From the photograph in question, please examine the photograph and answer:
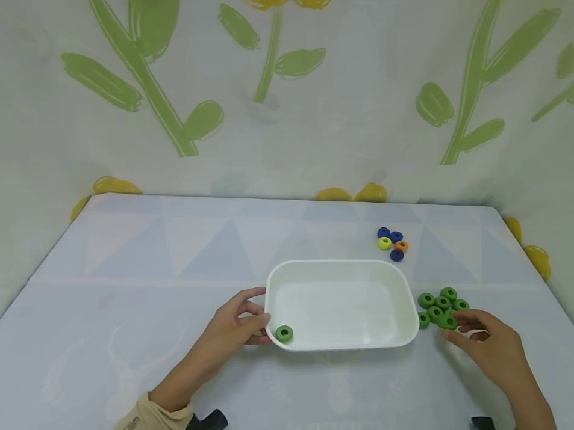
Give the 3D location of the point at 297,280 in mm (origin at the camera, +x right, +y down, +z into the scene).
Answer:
(20, 129, 501)

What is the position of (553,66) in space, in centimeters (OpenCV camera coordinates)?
(49.9, -31.1, 47.3)

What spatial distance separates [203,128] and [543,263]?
2.592 ft

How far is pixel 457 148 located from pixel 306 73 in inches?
15.02

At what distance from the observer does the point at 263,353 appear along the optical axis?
1.488ft

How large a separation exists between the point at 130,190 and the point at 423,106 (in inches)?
26.37

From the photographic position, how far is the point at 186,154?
2.072 feet

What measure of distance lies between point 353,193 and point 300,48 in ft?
1.21

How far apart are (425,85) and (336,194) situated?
1.055 feet

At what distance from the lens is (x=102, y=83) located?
52.5 cm

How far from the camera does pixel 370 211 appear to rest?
2.158 feet

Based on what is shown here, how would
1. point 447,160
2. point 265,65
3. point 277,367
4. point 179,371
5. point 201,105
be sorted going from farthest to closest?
1. point 447,160
2. point 201,105
3. point 265,65
4. point 277,367
5. point 179,371

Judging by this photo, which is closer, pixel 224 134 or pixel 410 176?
pixel 224 134

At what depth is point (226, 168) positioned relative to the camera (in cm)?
64.9

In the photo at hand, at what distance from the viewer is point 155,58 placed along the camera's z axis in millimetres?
484

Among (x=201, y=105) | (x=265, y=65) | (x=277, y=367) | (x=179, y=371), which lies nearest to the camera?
(x=179, y=371)

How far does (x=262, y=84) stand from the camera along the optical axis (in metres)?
0.52

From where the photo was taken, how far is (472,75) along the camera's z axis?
47.9 cm

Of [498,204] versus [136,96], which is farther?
[498,204]

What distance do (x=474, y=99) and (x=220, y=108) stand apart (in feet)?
1.61

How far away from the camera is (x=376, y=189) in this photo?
2.259 ft

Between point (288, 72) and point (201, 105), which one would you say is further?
point (201, 105)

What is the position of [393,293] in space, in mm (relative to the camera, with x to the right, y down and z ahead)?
(191, 156, 488)
